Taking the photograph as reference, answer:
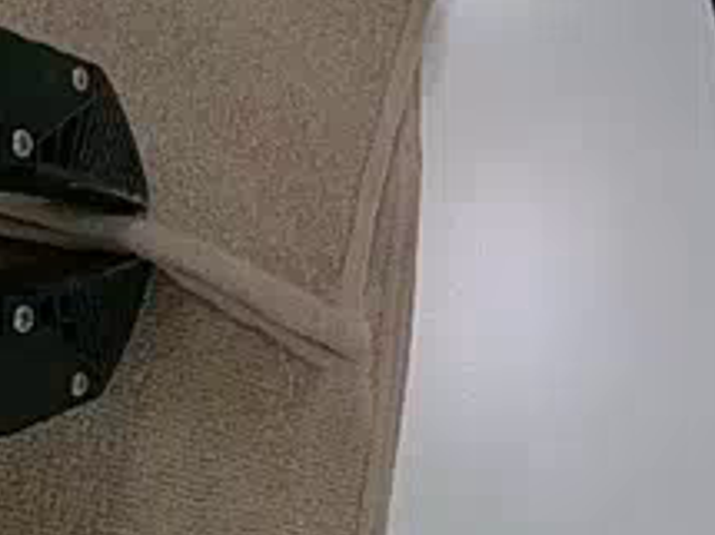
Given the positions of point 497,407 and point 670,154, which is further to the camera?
point 670,154

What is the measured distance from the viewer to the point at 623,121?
403mm

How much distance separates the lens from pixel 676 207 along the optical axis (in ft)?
1.294

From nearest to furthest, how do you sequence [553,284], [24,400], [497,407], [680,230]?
[24,400] < [497,407] < [553,284] < [680,230]

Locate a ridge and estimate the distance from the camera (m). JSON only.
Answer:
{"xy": [261, 307], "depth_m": 0.222}

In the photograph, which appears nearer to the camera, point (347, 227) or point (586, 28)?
point (347, 227)

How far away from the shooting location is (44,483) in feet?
0.614

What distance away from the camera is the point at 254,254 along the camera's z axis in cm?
23.5

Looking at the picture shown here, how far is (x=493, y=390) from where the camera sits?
27.7 cm

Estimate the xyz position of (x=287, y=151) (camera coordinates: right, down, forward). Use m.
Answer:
(-0.025, -0.042, 0.257)

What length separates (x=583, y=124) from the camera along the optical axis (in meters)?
0.382

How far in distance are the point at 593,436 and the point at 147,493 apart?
179 millimetres

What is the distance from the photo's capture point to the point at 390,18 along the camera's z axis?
12.13 inches

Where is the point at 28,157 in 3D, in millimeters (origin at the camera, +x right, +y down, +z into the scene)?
(-67, -23, 149)

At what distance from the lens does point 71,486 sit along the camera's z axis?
189mm

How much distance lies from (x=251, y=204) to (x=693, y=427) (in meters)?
0.226

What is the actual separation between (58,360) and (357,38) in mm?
193

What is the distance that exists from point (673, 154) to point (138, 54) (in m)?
0.312
